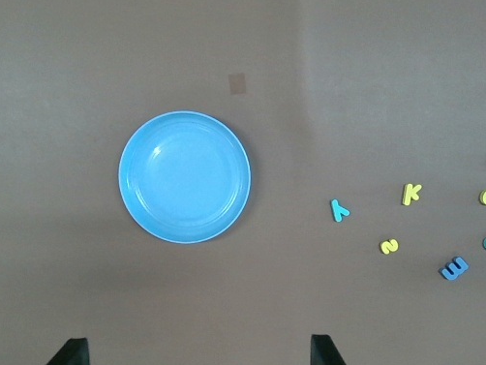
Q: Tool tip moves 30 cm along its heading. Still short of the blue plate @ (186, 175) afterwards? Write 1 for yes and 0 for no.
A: 1
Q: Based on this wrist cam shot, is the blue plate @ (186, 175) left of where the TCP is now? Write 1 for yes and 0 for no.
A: 1
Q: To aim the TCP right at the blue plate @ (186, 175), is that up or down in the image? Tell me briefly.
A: Up, toward the blue plate @ (186, 175).
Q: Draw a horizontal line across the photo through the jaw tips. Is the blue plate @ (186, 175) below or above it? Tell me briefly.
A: In the photo, the blue plate @ (186, 175) is above the jaw tips.
